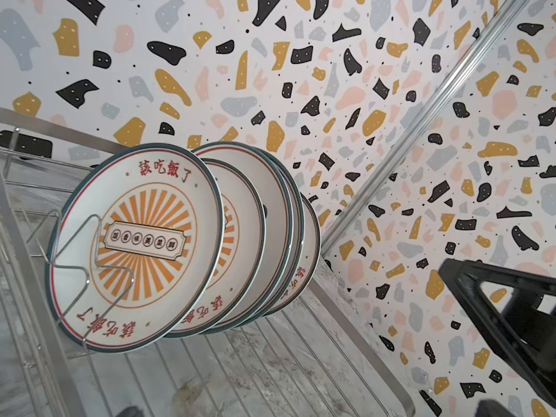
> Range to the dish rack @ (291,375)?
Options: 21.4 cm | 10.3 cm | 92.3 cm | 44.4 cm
44.4 cm
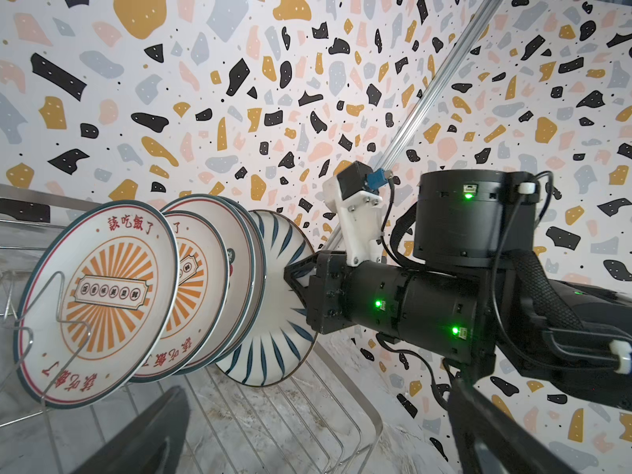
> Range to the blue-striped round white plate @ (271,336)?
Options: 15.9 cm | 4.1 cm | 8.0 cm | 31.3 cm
31.3 cm
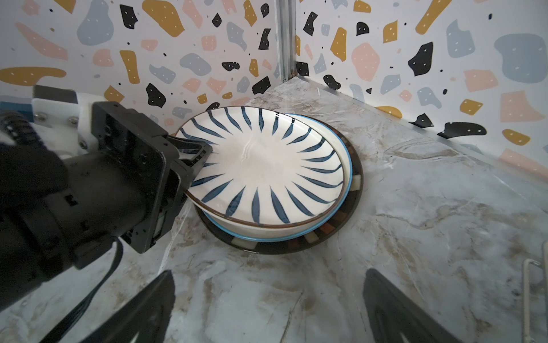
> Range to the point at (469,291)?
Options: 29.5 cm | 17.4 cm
17.4 cm
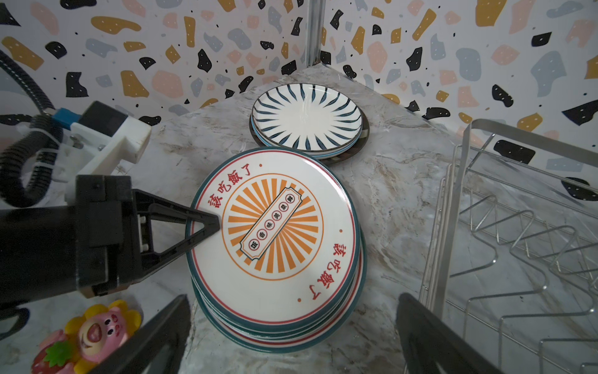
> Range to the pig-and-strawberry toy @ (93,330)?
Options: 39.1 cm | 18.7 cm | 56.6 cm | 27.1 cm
18.7 cm
